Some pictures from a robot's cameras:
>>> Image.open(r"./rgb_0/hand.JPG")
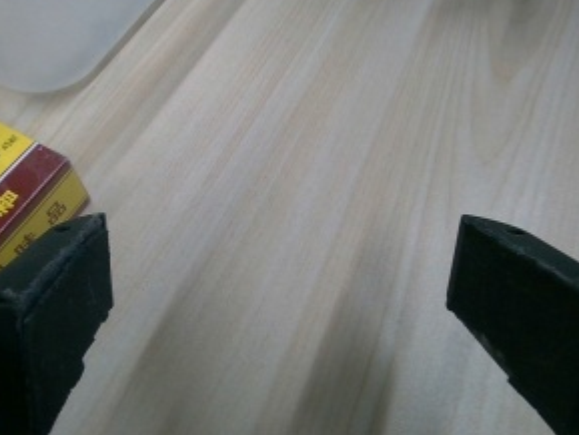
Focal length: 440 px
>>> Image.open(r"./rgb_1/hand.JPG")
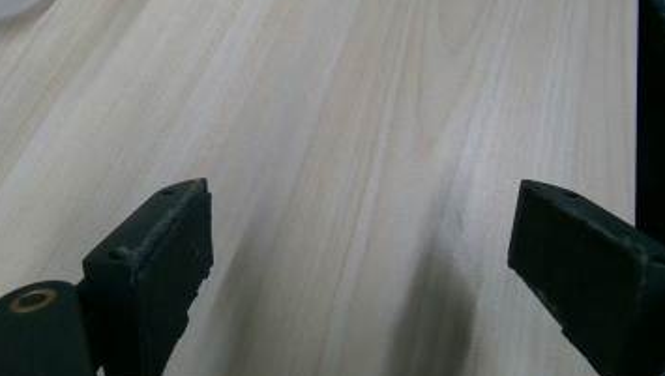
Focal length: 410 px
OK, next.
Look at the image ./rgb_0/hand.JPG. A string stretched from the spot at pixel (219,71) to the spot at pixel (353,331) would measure 11 cm.
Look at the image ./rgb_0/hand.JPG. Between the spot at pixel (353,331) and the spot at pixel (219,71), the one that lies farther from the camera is the spot at pixel (219,71).
